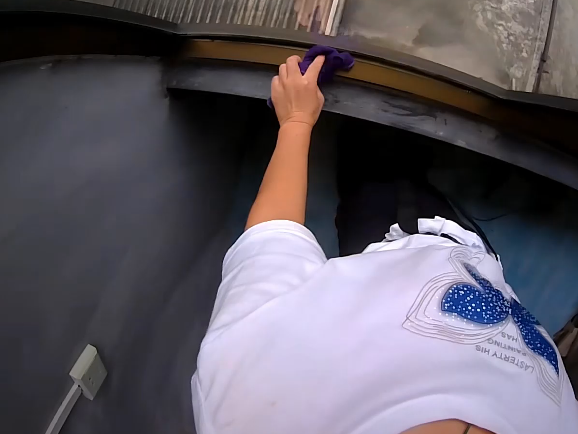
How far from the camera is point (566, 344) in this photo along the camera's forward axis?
1.513m

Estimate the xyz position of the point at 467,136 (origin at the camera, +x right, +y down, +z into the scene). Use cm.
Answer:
(36.5, -17.2, 52.5)

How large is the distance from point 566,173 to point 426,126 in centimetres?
41.7

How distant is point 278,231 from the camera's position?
0.984ft

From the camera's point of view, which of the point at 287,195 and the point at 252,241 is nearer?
the point at 252,241

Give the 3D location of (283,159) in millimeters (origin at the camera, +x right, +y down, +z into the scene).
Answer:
(-9, -81, 421)

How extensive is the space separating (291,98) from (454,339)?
1.364 ft

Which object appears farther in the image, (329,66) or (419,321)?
(329,66)

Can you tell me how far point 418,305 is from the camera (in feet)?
0.690

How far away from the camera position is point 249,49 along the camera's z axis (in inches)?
20.00

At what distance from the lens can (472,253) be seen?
313mm

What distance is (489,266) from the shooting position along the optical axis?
1.088 feet

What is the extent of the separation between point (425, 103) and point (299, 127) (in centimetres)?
27.0

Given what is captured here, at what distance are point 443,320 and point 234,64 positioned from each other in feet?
1.897

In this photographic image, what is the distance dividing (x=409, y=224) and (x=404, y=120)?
252mm

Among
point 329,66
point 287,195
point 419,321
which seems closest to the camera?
point 419,321

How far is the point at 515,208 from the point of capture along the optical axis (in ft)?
3.926

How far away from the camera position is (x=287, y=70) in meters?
0.453

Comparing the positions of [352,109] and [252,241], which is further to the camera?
[352,109]

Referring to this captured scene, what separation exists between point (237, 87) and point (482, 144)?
0.534 m

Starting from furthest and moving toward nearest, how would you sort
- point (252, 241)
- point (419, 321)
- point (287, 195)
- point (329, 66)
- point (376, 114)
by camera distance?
point (376, 114) → point (329, 66) → point (287, 195) → point (252, 241) → point (419, 321)

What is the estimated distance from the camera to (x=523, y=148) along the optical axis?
499 millimetres

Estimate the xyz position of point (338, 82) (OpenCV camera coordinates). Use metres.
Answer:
(0.086, -0.255, 0.518)
